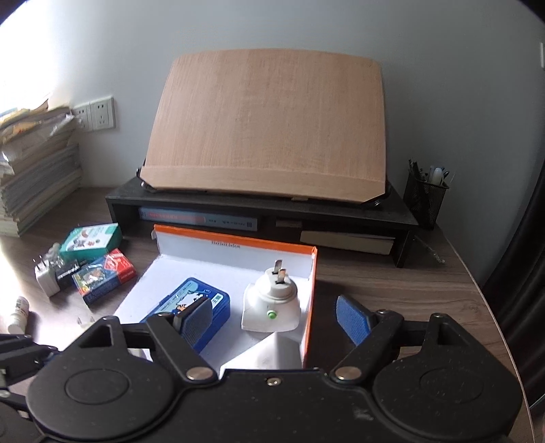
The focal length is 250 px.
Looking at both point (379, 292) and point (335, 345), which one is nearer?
point (335, 345)

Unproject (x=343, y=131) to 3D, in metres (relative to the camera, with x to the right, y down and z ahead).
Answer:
(0.106, -0.163, 0.351)

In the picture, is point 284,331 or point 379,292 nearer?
point 284,331

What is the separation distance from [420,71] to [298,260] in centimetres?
44.7

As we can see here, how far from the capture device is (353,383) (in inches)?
2.06

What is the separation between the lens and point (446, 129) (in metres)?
0.413

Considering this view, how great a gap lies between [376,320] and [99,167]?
755mm

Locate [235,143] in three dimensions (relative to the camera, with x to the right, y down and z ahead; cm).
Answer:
(-5.8, -14.6, 36.7)

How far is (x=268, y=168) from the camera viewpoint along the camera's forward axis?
36.1 cm

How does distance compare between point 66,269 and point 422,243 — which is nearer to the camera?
point 66,269

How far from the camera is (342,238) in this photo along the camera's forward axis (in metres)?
0.370

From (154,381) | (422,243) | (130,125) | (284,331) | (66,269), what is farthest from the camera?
(130,125)

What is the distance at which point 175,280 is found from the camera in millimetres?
314

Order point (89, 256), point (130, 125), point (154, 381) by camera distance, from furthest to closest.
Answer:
point (130, 125) > point (89, 256) > point (154, 381)

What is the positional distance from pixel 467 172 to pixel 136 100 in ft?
2.591

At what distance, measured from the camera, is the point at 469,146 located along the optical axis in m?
0.418

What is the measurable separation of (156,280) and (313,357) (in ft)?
0.727

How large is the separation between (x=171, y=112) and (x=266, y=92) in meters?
0.169

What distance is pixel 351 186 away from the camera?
0.335 m

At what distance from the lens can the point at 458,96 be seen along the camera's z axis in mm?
366

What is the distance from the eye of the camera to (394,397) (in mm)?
44

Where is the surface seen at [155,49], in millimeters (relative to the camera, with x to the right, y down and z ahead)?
(-259, -417, 399)

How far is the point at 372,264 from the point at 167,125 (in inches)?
15.92
